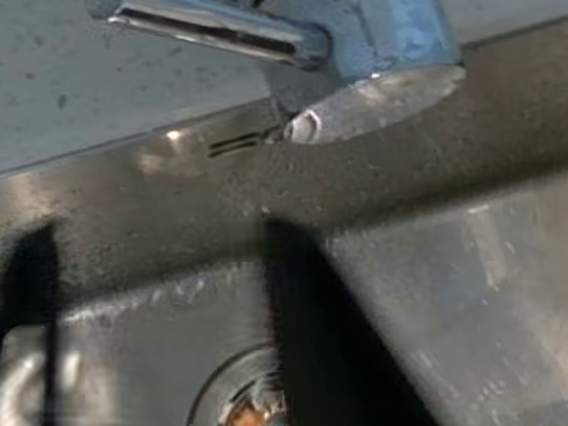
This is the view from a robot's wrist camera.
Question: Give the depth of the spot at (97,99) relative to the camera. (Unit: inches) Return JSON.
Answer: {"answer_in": 12.1}

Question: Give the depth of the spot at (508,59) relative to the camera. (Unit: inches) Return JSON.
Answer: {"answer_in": 14.4}

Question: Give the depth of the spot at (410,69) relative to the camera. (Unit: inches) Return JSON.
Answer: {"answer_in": 9.6}

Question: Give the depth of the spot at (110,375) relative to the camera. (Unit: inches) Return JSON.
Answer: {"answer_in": 19.0}

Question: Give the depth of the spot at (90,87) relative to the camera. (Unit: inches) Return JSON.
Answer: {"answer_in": 12.1}

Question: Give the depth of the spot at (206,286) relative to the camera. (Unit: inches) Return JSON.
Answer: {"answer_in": 19.8}

